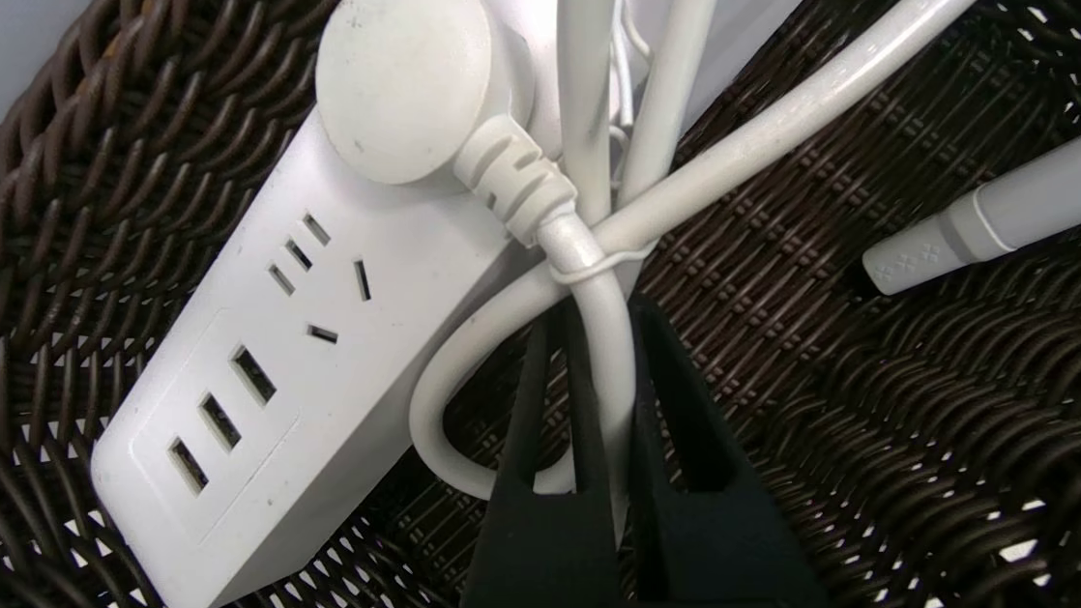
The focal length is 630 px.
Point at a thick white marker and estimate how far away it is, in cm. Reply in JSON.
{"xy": [1026, 216], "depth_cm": 12.7}
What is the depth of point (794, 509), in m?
0.151
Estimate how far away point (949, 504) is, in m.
0.116
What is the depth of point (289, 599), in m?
0.173
